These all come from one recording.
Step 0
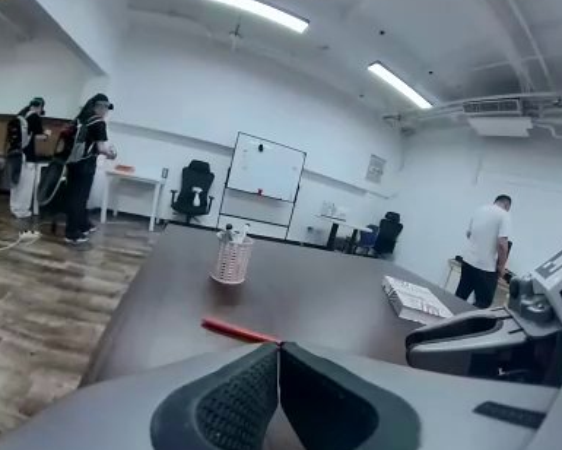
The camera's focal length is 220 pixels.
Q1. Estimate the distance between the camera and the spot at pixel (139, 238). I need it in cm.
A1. 248 centimeters

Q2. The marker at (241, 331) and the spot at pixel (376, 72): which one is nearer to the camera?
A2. The marker at (241, 331)

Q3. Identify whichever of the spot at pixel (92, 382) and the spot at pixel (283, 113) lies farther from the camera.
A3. The spot at pixel (283, 113)

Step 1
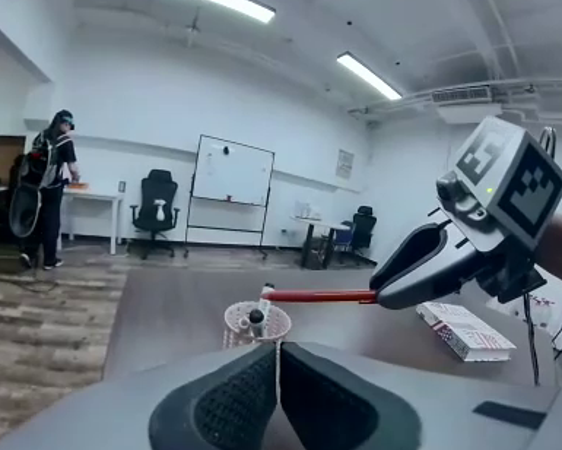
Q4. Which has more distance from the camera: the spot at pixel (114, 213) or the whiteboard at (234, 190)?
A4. The whiteboard at (234, 190)

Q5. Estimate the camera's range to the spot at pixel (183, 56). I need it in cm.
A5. 263 centimeters

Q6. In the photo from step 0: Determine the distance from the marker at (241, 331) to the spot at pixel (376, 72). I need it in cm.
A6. 325 centimeters

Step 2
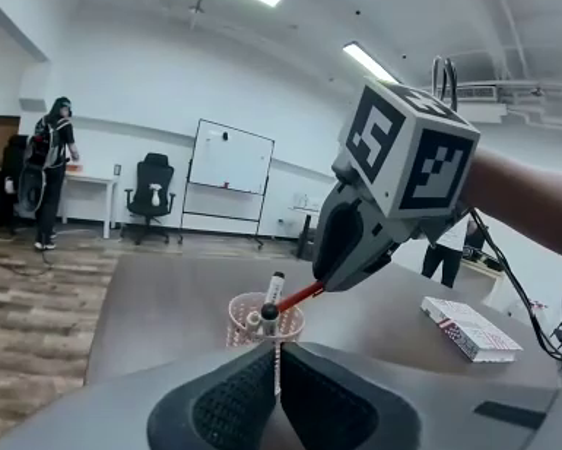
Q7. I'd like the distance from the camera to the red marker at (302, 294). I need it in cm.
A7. 25 centimeters

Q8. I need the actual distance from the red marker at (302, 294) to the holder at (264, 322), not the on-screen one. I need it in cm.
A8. 8 centimeters

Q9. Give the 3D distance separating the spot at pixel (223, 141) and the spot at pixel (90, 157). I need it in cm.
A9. 186 centimeters

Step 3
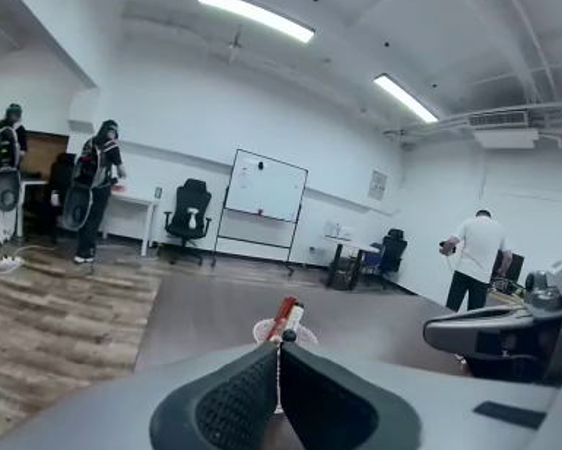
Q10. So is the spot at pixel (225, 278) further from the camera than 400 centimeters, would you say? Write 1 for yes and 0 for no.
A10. 0

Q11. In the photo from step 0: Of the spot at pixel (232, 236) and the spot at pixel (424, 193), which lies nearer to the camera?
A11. The spot at pixel (232, 236)

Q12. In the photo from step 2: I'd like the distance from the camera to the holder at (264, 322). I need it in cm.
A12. 18 centimeters

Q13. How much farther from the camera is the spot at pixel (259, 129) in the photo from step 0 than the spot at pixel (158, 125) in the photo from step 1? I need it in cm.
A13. 76 centimeters

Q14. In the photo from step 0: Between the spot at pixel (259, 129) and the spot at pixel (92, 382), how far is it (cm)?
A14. 376 centimeters

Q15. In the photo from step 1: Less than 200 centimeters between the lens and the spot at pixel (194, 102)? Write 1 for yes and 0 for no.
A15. 0

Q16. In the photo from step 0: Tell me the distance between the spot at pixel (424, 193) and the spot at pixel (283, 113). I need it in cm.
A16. 309 centimeters

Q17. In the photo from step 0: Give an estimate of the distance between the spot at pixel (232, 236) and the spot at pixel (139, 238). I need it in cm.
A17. 264 centimeters

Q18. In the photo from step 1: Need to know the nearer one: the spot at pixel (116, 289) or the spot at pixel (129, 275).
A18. The spot at pixel (129, 275)

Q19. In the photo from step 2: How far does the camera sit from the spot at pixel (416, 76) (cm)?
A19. 296 centimeters

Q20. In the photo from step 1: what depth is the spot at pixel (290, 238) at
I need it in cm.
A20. 419 centimeters

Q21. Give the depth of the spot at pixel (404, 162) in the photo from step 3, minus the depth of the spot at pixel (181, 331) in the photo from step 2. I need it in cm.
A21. 419 centimeters

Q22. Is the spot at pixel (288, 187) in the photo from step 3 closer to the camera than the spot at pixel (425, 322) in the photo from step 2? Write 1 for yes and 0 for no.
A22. 0

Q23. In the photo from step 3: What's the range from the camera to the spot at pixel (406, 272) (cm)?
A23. 399 centimeters

